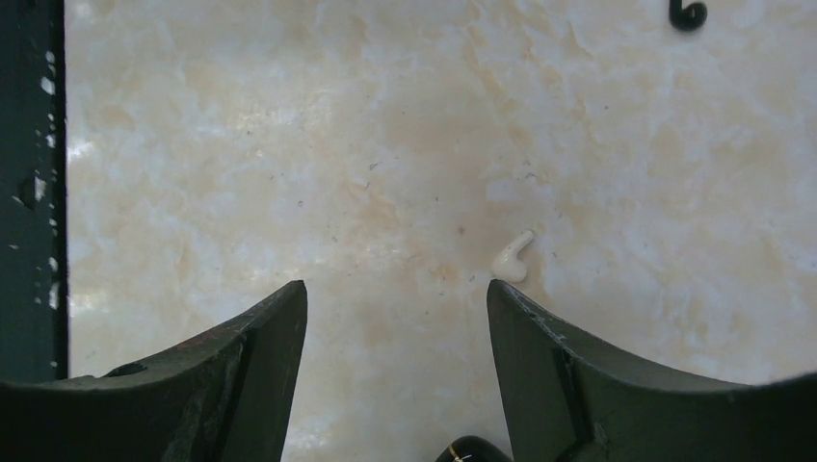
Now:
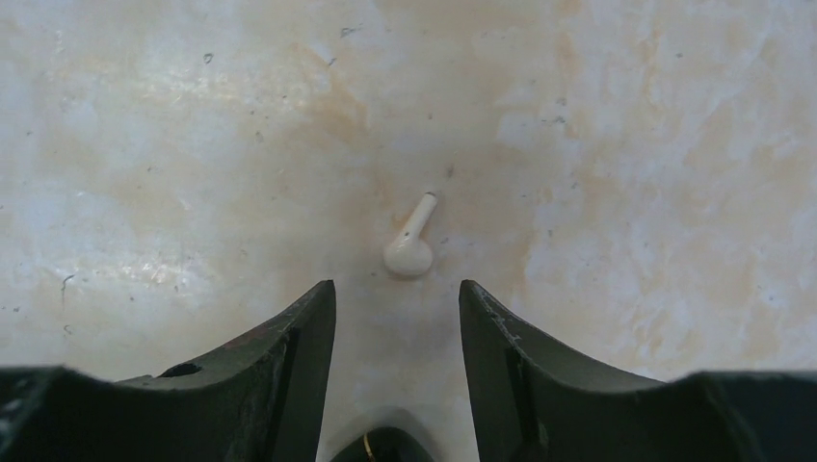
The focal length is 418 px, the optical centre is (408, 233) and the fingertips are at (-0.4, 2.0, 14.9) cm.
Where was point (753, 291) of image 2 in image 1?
[786, 262]
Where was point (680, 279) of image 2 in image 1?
[696, 267]
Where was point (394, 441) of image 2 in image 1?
[477, 448]
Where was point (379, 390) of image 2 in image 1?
[455, 408]
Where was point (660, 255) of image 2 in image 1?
[664, 251]
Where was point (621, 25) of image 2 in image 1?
[552, 105]
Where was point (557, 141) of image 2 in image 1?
[534, 189]
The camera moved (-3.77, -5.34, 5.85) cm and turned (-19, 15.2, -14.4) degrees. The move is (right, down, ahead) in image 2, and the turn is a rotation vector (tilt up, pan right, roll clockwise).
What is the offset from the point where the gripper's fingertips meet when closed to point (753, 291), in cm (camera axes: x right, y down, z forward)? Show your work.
In image 1: (786, 262)
Lens distortion: small
Without the rotation = (786, 262) rotated by (19, -15.2, 14.4) degrees = (621, 195)
Shift in x = 621 − 753 = -132 px
Pixels from centre = 621 − 408 = 213 px
Depth = (focal length × move right − pixels from centre × move ahead) / shift = (418 × (-3.77) − 213 × 5.85) / (-132) = (-1575.86 − 1246.05) / (-132) = -2821.91 / (-132) = 21.4 cm
Right of the camera ≈ 17.9 cm
Down from the camera ≈ 3.0 cm
From the fingertips = (right, down, depth) − fingertips = (17.9, 3.0, 21.4) − (-0.4, 2.0, 14.9) = (18.3, 1.0, 6.5) cm
Between the fingers? no
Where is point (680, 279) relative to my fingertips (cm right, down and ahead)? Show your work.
In image 1: (696, 267)
Lens distortion: small
Without the rotation = (696, 267) rotated by (19, -15.2, 14.4) degrees = (557, 182)
Shift in x = 557 − 680 = -123 px
Pixels from centre = 557 − 408 = 149 px
Depth = (focal length × move right − pixels from centre × move ahead) / shift = (418 × (-3.77) − 149 × 5.85) / (-123) = (-1575.86 − 871.65) / (-123) = -2447.51 / (-123) = 19.9 cm
Right of the camera ≈ 13.1 cm
Down from the camera ≈ 2.2 cm
From the fingertips = (right, down, depth) − fingertips = (13.1, 2.2, 19.9) − (-0.4, 2.0, 14.9) = (13.5, 0.2, 5.0) cm
Between the fingers? no
